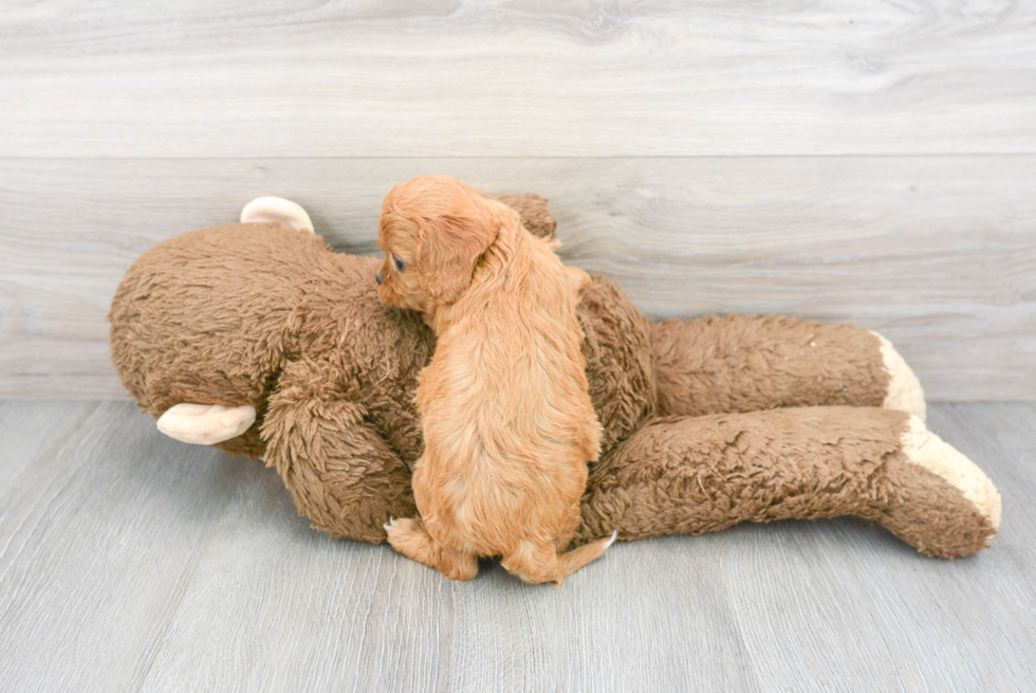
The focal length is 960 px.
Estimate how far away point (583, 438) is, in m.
0.616
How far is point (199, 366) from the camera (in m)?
0.639
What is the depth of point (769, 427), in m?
0.673
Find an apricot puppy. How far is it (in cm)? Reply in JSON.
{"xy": [489, 385], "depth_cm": 58.9}
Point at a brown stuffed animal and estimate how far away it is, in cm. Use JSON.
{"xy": [648, 385], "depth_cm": 69.1}
